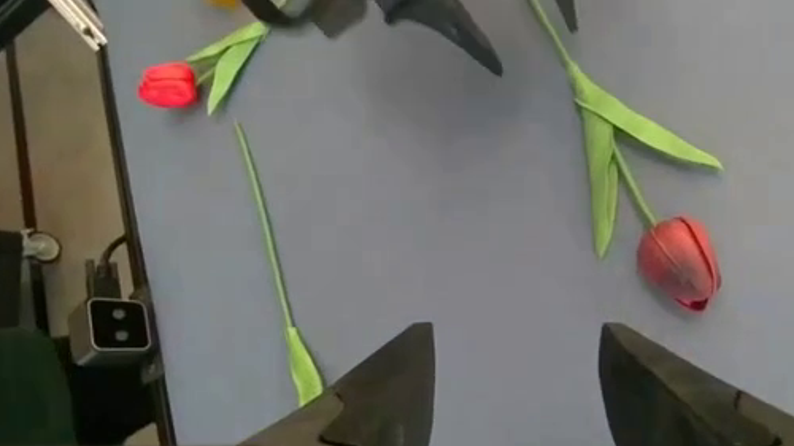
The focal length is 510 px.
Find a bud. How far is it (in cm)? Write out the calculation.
Position in the image: (678, 264)
Opposite edges: (647, 232), (718, 288)
Size in pixels = √((718 - 647)² + (288 - 232)²) = 90 px
Actual size ≈ 4.4 cm
Depth = focal length · actual size / size in pixels = 510 · 4.4 / 90 = 24.9 cm
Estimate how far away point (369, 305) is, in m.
0.352
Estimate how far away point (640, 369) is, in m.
0.083
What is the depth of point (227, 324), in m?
0.399
